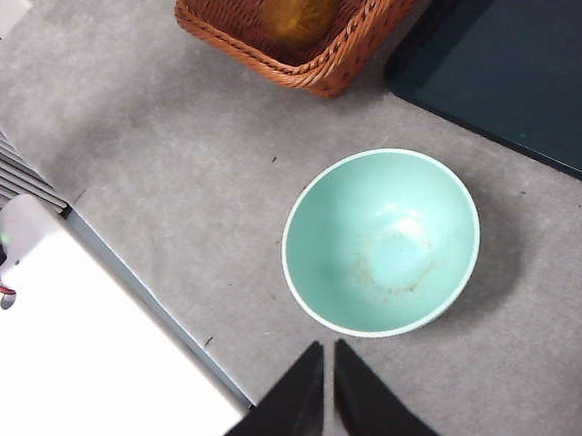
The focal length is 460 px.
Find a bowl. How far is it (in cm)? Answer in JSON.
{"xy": [380, 243], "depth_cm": 33.1}
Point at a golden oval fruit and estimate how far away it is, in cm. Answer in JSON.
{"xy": [299, 18], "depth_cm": 37.6}
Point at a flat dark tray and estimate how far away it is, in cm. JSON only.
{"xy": [544, 83], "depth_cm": 32.9}
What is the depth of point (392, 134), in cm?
36.2
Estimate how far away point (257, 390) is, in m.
0.327
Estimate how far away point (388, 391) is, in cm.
9.3
